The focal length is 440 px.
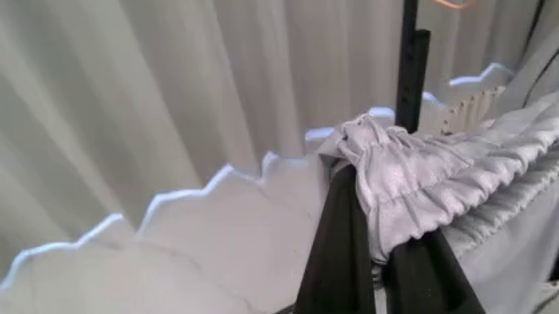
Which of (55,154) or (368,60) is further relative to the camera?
(368,60)

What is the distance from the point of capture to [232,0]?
1131 mm

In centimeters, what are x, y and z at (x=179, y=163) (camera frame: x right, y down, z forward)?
(-29.9, 2.3, 137.7)

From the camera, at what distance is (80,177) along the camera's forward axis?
1.294 m

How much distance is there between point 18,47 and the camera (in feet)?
3.307

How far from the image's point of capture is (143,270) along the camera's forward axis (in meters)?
1.292

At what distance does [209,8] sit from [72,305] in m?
0.883

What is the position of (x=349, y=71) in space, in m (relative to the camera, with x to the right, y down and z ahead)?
(0.236, -0.281, 1.424)

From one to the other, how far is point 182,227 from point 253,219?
223 mm

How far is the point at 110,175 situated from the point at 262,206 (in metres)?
0.453

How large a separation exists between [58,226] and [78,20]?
2.056ft

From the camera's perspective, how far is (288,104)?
137.3cm

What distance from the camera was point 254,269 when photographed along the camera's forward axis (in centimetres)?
124.0

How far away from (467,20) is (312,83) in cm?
63.3

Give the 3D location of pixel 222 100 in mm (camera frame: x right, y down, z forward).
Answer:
(-158, -161, 1296)

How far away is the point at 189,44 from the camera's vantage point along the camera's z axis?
3.860 feet

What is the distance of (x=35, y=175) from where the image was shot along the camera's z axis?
1225 mm

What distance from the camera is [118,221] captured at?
1422 mm

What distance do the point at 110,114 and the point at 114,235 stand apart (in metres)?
0.409

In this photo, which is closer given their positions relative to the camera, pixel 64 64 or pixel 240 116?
pixel 64 64
